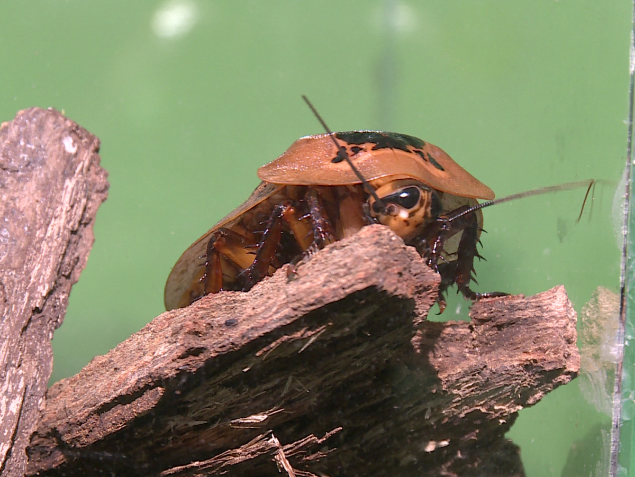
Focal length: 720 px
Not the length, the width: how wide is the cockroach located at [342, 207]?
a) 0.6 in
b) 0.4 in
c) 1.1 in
c)
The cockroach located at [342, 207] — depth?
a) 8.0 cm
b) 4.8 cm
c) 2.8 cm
a)
